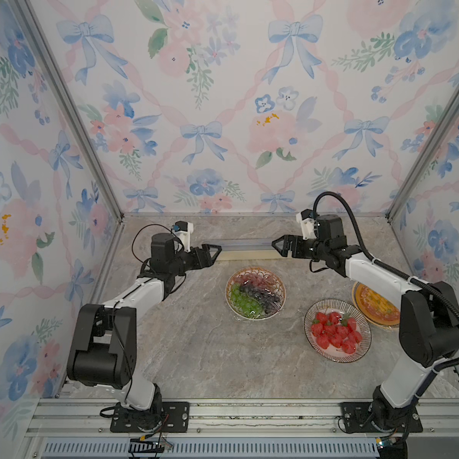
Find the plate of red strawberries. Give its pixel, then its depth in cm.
(337, 331), 87.1 cm
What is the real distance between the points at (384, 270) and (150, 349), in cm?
69.4
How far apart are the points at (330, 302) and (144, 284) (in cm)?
60.9
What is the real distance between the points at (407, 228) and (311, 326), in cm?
64.1
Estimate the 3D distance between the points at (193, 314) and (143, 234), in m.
0.425
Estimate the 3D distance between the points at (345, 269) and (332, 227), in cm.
11.6
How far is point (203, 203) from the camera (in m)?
1.229
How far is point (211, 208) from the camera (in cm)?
125.3
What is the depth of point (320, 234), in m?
0.763
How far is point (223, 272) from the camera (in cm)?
105.1
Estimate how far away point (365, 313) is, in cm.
92.4
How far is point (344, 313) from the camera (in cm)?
92.1
